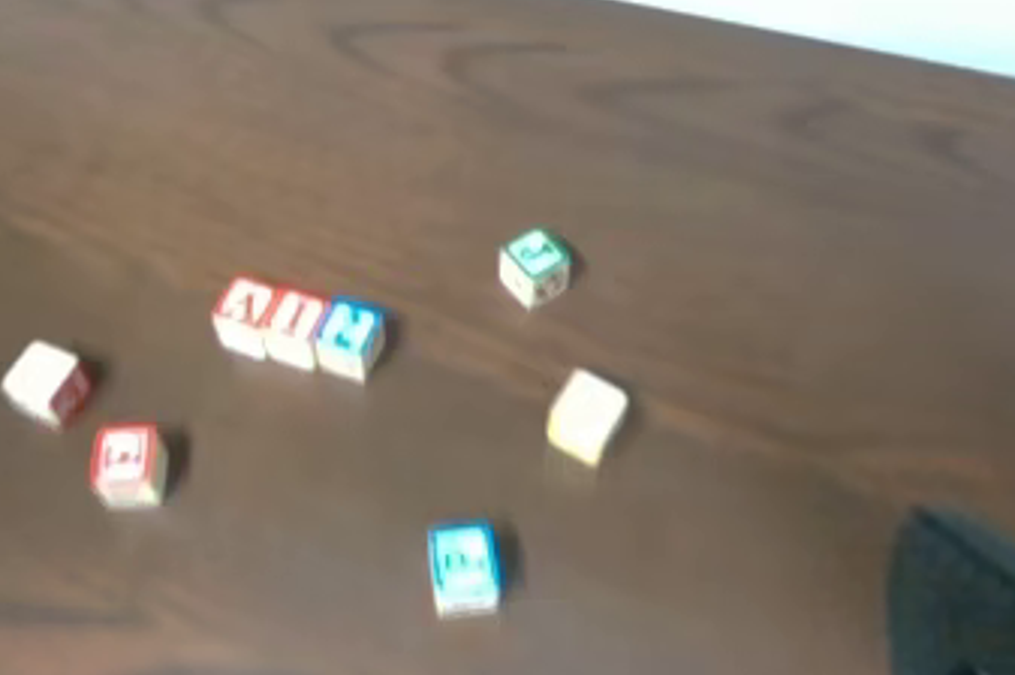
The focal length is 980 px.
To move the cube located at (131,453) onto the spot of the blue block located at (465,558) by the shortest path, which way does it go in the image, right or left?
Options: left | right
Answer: right
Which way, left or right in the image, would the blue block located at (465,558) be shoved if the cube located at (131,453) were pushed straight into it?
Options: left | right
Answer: right
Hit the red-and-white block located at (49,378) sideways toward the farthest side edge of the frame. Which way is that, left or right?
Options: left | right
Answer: right
